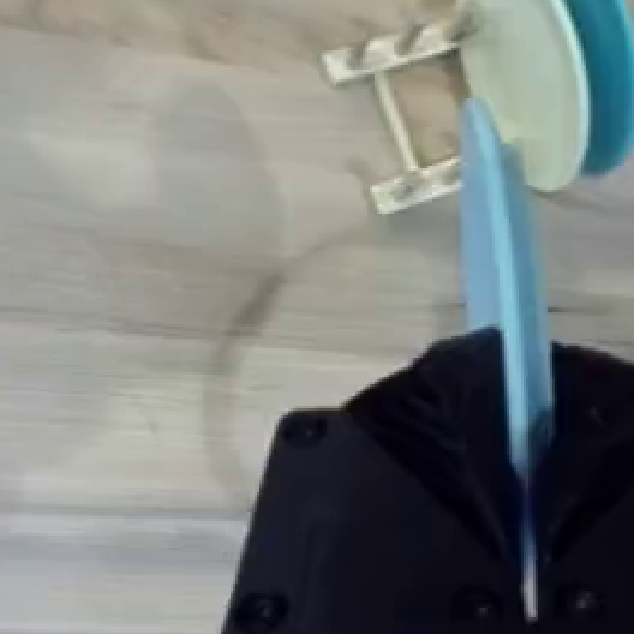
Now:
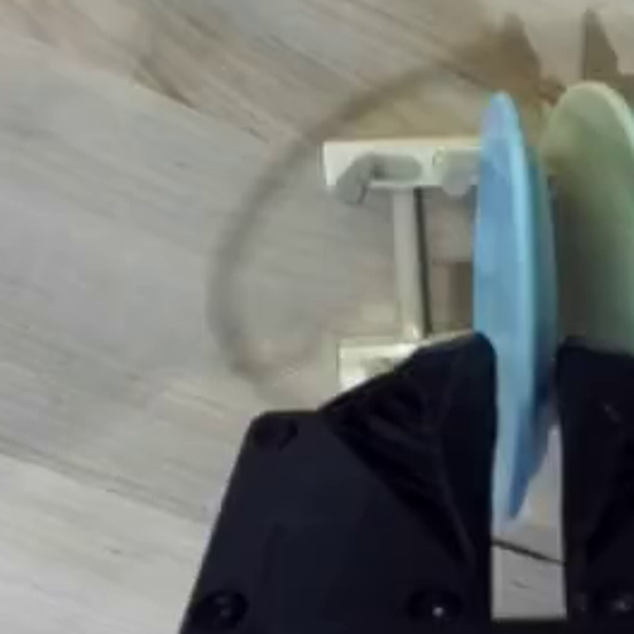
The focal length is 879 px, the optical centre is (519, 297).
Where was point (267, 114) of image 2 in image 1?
[279, 55]
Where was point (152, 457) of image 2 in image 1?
[264, 311]
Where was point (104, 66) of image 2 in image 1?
[167, 51]
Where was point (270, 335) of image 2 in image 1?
[320, 201]
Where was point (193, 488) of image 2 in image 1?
[307, 325]
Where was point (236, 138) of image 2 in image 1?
[263, 76]
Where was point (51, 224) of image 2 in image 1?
[157, 165]
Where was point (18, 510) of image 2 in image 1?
[181, 377]
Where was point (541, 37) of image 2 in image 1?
out of view
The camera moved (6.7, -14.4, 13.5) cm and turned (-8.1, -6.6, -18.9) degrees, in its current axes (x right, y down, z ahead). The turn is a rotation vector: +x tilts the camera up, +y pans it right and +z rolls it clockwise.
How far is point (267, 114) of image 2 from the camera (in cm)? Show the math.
In image 1: (279, 55)
Lens distortion: small
With the camera's turn undone = (279, 55) rotated by (8.1, 6.6, 18.9) degrees = (487, -129)
Shift in y = -129 - 114 = -243 px
Pixels from centre = -129 - 297 = -426 px
Depth = (focal length * move down - pixels from centre * move ahead) / shift = (879 * (-14.4) - (-426) * 13.5) / (-243) = (-12657.6 - (-5751)) / (-243) = -6906.6 / (-243) = 28.4 cm
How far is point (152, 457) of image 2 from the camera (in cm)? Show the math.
In image 1: (264, 311)
Lens distortion: small
With the camera's turn undone = (264, 311) rotated by (8.1, 6.6, 18.9) degrees = (396, 123)
Shift in y = 123 - 457 = -334 px
Pixels from centre = 123 - 297 = -174 px
Depth = (focal length * move down - pixels from centre * move ahead) / shift = (879 * (-14.4) - (-174) * 13.5) / (-334) = (-12657.6 - (-2349)) / (-334) = -10308.6 / (-334) = 30.9 cm
